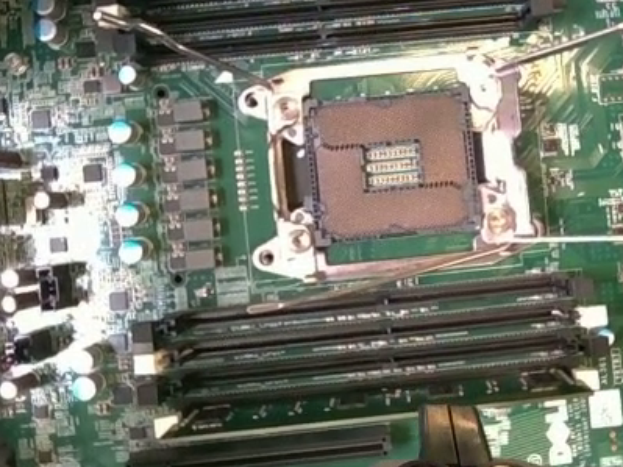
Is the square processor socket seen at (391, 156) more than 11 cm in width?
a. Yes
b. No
b.
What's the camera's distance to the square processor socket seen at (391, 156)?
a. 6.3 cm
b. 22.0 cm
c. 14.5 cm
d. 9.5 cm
b.
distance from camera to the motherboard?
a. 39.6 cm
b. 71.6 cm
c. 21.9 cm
c.
